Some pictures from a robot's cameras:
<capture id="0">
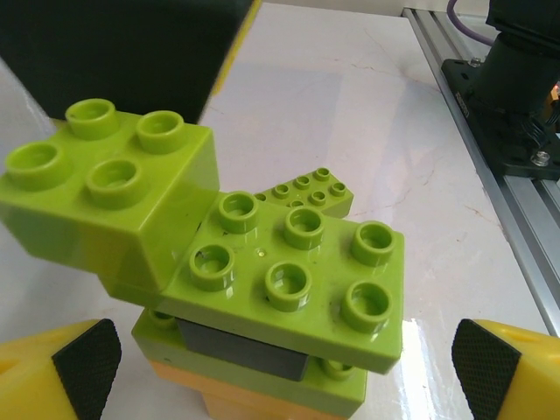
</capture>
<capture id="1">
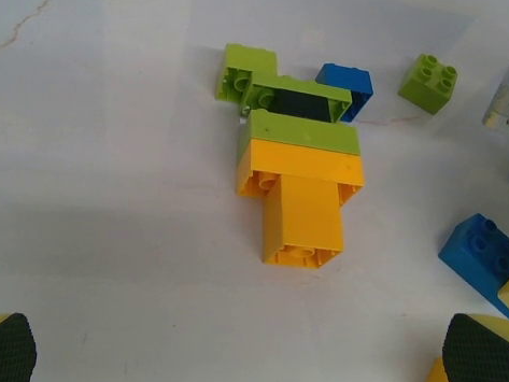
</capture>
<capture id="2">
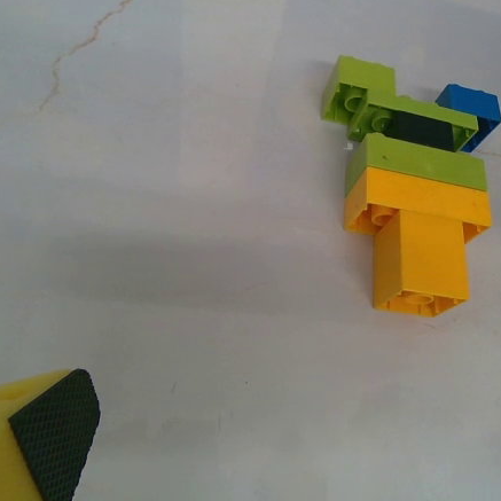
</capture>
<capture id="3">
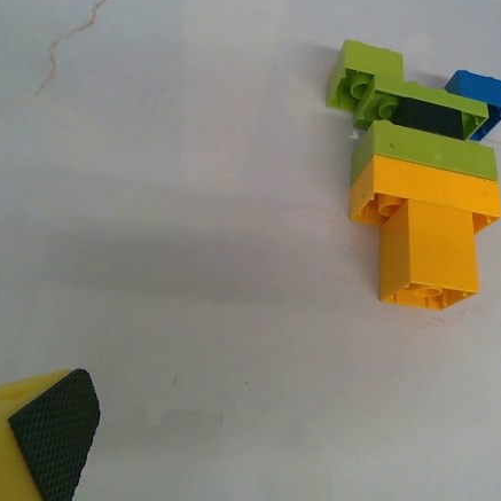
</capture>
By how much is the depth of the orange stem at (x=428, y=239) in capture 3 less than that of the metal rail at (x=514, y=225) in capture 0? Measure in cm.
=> 4.8cm
